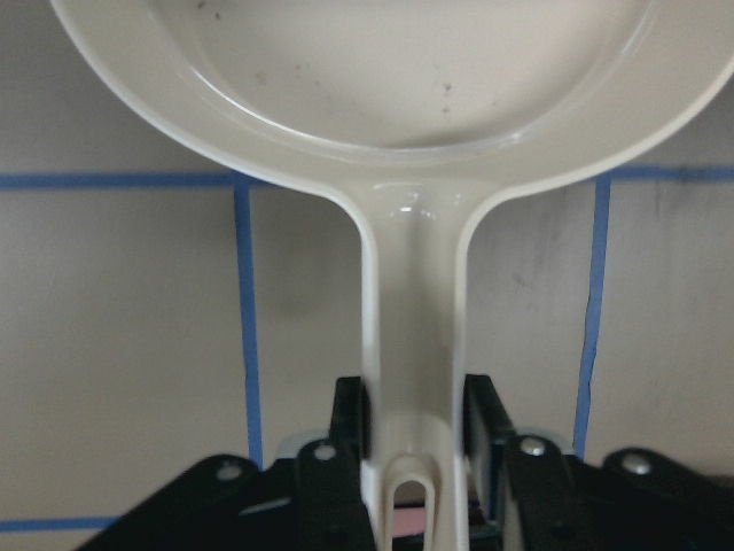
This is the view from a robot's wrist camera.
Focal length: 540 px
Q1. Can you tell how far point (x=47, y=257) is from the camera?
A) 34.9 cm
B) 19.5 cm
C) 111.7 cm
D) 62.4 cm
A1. A

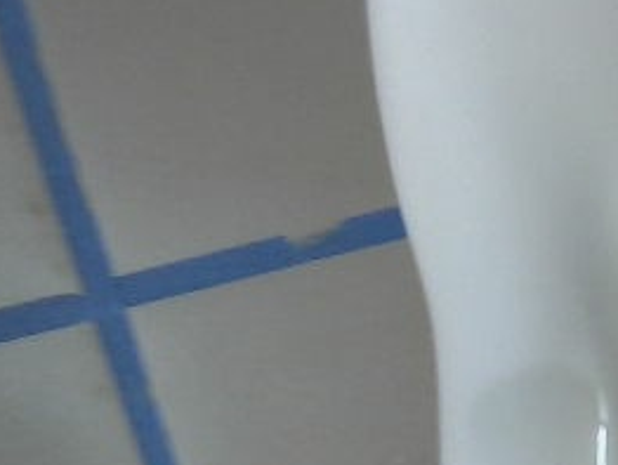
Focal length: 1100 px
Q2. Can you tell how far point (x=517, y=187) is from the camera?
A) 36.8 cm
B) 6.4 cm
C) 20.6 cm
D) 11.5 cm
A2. D

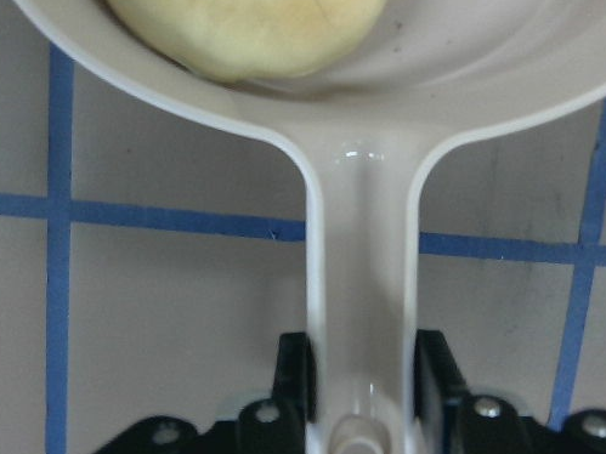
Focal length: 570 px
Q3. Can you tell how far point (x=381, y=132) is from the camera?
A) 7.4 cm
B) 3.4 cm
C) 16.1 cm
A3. C

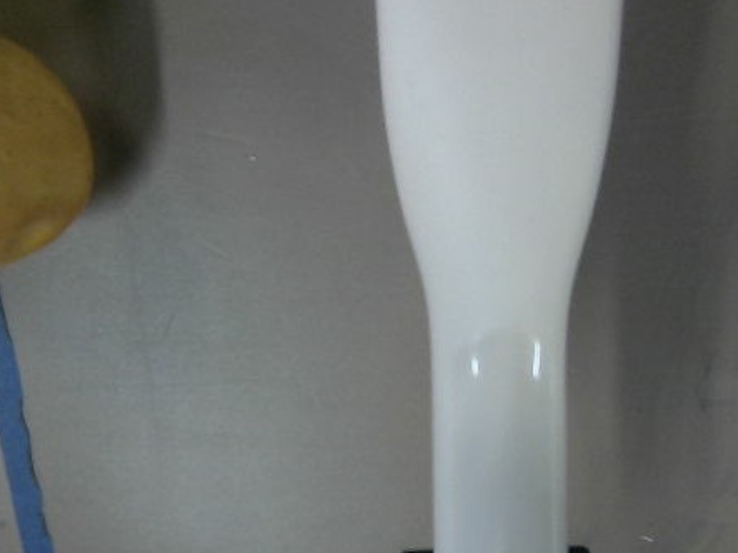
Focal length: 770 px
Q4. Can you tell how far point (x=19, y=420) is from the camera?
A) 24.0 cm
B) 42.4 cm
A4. A

